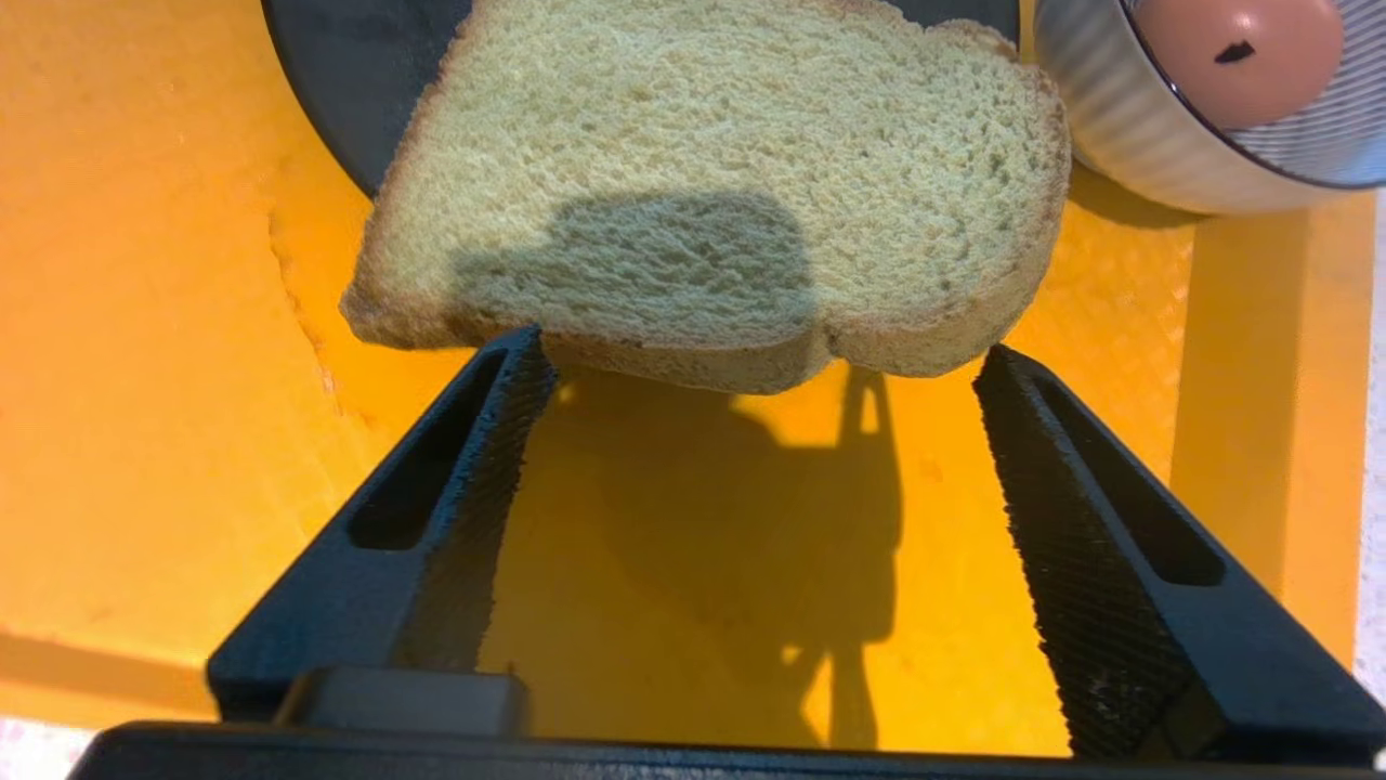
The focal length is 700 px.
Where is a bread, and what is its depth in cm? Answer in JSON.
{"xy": [739, 185], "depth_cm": 12.6}
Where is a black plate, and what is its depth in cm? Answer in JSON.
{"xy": [358, 47], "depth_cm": 16.4}
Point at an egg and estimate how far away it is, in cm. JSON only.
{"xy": [1249, 52], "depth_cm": 18.9}
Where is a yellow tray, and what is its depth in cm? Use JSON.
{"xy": [767, 597], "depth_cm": 18.1}
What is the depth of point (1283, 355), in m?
0.201
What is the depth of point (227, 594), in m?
0.155
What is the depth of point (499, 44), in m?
0.143
